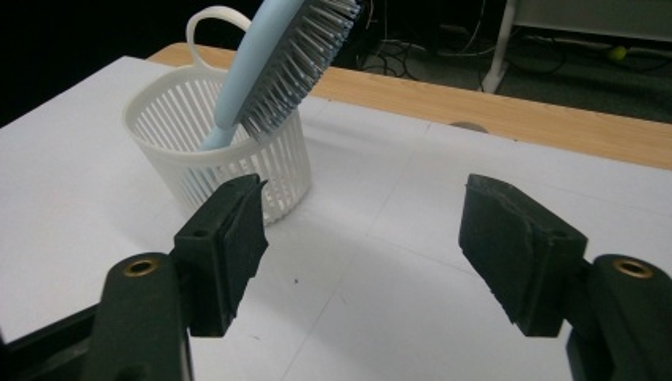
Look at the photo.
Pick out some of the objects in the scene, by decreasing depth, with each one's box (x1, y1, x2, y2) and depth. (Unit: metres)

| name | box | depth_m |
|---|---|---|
| white plastic basket | [124, 6, 311, 224] | 0.300 |
| blue hair brush | [201, 0, 360, 151] | 0.166 |

